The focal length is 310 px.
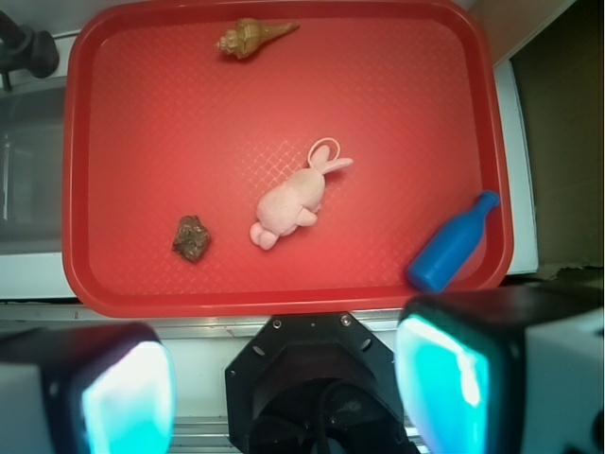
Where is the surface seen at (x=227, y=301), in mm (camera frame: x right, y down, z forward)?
(-52, 61, 272)

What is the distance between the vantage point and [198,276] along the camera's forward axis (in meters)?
0.281

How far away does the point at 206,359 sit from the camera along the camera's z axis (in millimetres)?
278

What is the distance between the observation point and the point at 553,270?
0.926 feet

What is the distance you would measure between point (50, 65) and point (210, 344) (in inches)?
12.54

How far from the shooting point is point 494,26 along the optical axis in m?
0.283

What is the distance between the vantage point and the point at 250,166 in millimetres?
289

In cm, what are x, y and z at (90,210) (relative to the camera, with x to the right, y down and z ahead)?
(-18.4, -2.0, 28.3)

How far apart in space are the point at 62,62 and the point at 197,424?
379 mm

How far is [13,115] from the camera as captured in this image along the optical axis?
0.955 ft

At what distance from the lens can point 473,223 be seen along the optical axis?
263 mm

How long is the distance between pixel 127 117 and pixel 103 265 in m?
0.141

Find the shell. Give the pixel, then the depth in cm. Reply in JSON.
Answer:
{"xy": [251, 36], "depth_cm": 27.7}

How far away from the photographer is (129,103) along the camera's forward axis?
0.292 metres

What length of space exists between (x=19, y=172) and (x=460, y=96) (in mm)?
445

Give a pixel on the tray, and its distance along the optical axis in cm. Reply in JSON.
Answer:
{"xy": [114, 142], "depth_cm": 28.8}
